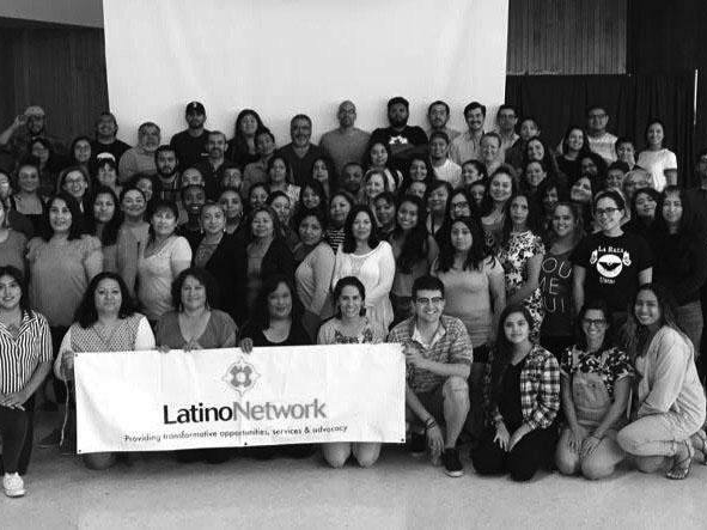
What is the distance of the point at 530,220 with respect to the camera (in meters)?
6.14

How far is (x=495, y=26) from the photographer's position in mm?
8932

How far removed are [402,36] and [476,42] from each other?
0.64m

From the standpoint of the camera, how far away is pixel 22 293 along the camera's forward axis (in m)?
5.32

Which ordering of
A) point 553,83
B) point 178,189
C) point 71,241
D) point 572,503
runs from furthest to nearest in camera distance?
point 553,83 → point 178,189 → point 71,241 → point 572,503

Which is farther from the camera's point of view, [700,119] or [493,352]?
[700,119]

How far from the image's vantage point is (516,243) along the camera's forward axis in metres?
5.92

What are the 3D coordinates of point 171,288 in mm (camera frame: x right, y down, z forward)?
(-982, 129, 5555)

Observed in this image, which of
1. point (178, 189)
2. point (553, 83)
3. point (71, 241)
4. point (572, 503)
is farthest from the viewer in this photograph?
point (553, 83)

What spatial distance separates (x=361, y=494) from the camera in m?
4.83

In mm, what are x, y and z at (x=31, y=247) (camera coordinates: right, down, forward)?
(-1807, -101, 5758)

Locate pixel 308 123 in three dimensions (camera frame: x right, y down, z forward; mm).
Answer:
(-362, -1122, 8204)

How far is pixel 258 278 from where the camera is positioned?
5.85m

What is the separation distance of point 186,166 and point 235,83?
0.98 m

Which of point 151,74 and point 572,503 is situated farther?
point 151,74

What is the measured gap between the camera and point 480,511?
460 centimetres

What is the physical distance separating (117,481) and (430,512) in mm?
1581

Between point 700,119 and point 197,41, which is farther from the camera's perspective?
point 700,119

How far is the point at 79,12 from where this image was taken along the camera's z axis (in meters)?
10.7

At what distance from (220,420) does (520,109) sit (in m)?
7.57

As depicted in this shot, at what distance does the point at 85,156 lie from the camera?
25.4ft

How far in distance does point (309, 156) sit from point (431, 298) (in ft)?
10.4

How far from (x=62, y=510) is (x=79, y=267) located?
57.4 inches
